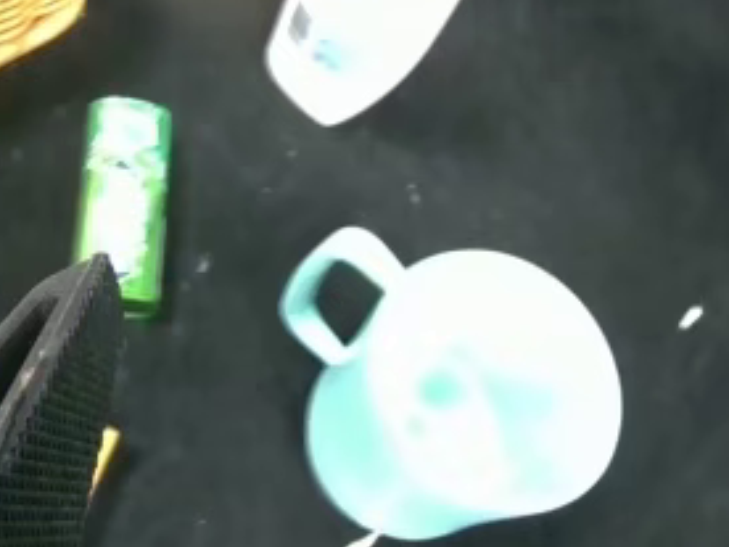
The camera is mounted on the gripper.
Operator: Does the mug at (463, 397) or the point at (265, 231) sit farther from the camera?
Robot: the point at (265, 231)
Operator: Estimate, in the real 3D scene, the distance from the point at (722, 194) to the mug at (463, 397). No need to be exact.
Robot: approximately 11in
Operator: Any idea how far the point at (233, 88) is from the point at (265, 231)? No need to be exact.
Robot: approximately 3in
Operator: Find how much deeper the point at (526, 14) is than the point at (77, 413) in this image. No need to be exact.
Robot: approximately 13in
